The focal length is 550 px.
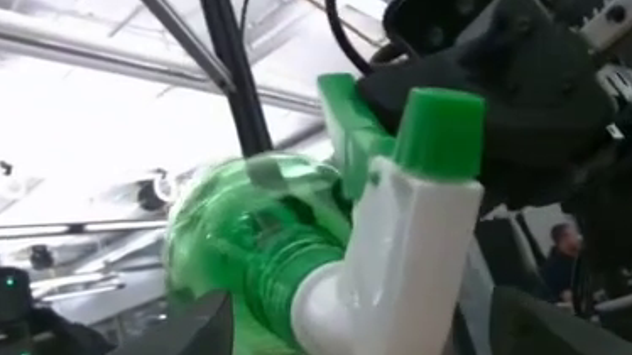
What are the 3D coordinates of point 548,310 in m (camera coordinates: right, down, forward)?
(0.039, 0.022, 0.091)

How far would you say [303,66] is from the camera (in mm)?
4063

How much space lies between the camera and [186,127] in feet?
14.482

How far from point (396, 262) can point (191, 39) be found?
0.702 meters

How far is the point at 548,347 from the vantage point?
8.3 centimetres

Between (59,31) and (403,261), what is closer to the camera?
(403,261)

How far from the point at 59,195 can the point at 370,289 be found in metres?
4.792

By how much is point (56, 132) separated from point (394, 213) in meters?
4.102

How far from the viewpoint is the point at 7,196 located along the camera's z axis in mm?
4128

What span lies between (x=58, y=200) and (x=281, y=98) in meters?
2.031

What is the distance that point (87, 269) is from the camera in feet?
15.751

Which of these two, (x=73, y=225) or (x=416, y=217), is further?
(x=73, y=225)

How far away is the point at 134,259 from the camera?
5.069 meters

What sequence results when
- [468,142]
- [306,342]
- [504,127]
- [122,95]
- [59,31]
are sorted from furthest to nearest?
[122,95] > [59,31] > [504,127] > [306,342] > [468,142]

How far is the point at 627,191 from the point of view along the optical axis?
0.928ft

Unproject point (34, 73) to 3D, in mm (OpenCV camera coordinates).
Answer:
(-1669, -612, 3267)

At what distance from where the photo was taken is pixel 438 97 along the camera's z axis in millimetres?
98

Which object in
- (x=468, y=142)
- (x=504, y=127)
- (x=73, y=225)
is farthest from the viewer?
(x=73, y=225)

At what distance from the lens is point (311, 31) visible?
12.283ft

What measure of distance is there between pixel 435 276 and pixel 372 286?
1.5cm

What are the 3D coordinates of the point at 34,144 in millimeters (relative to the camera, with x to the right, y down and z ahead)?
(-1945, -224, 3777)

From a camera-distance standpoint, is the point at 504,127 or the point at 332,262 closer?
the point at 332,262

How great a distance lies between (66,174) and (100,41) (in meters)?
1.591
